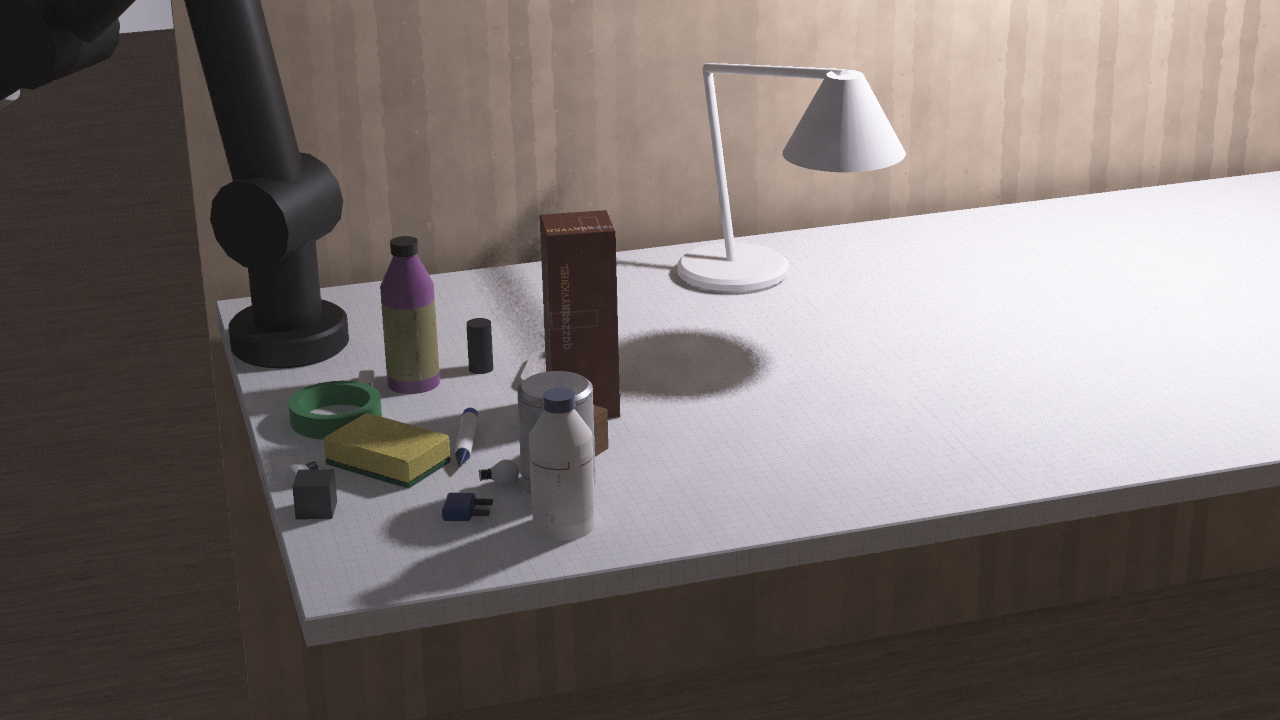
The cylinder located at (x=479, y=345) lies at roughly 2.3 m from the camera.
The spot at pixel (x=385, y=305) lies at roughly 2.2 m from the camera.
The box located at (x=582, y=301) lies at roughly 2.1 m from the camera.
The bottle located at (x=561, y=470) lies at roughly 1.9 m from the camera.
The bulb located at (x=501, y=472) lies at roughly 2.1 m from the camera.
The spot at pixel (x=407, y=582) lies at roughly 1.9 m from the camera.
